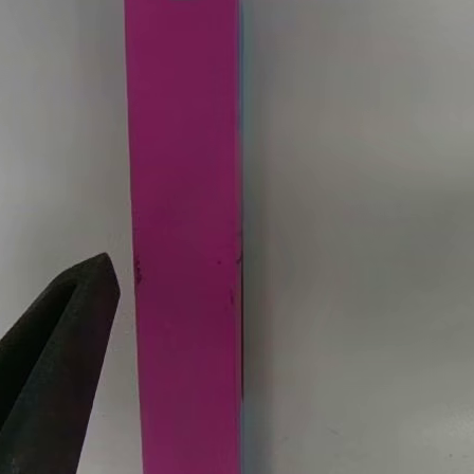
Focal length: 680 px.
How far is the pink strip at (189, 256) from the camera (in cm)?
12.8
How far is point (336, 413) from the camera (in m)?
0.148
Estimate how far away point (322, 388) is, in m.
0.147
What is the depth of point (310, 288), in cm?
14.2
